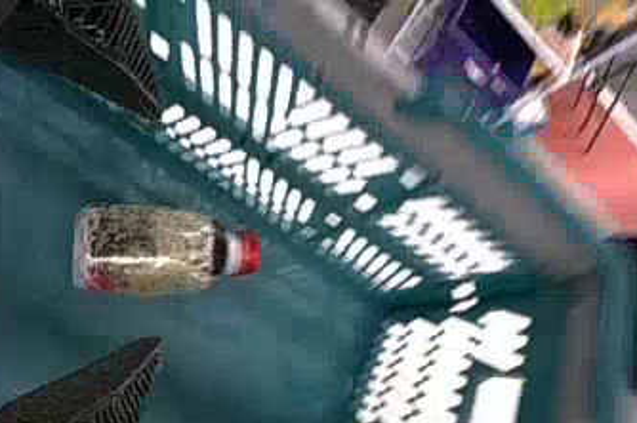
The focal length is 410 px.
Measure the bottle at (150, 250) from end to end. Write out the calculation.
Physical size ≈ 13.2 cm
Opposite edges: (75, 247), (260, 255)
Apparent size = √((260 - 75)² + (255 - 247)²) = 185 px
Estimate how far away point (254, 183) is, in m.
0.348
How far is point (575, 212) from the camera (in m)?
0.240
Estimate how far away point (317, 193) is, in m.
0.322
